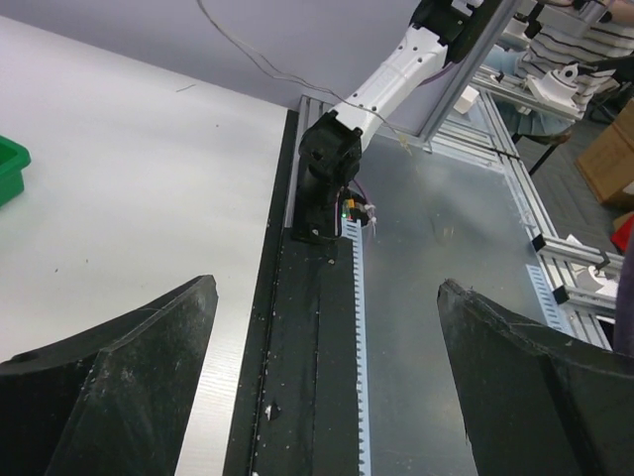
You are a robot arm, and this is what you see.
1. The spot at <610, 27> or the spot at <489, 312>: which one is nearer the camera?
Looks like the spot at <489, 312>.
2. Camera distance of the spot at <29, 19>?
Depth: 0.736 m.
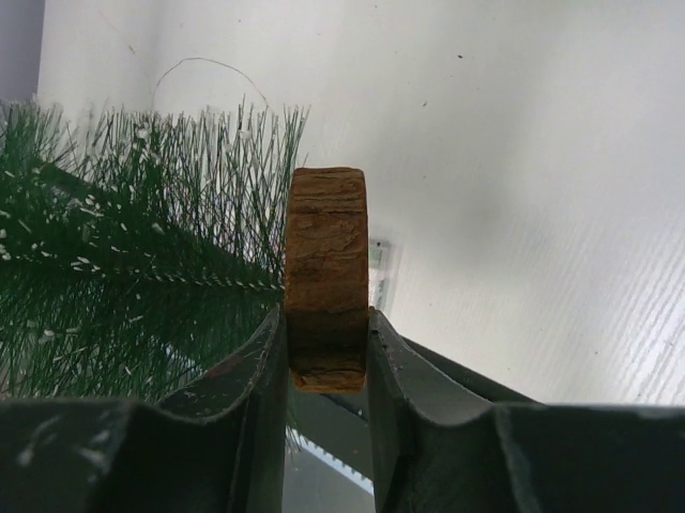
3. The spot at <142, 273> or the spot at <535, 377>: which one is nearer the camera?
Looks like the spot at <142, 273>.
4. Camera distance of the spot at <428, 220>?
Depth: 0.347 m.
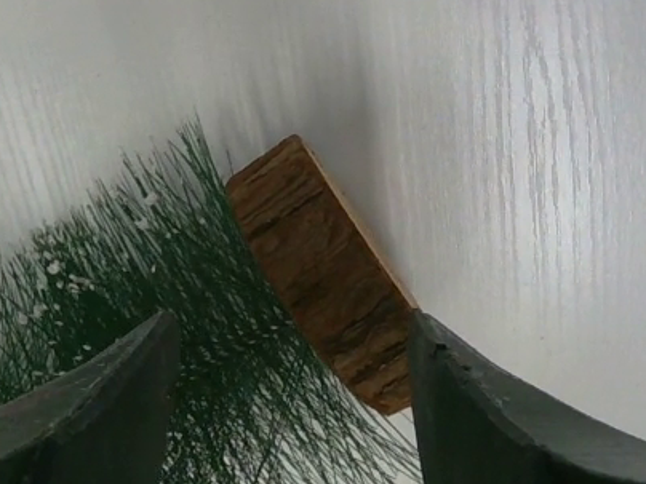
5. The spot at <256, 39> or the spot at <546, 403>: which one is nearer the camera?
Looks like the spot at <546, 403>.
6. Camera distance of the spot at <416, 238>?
Depth: 0.228 m.
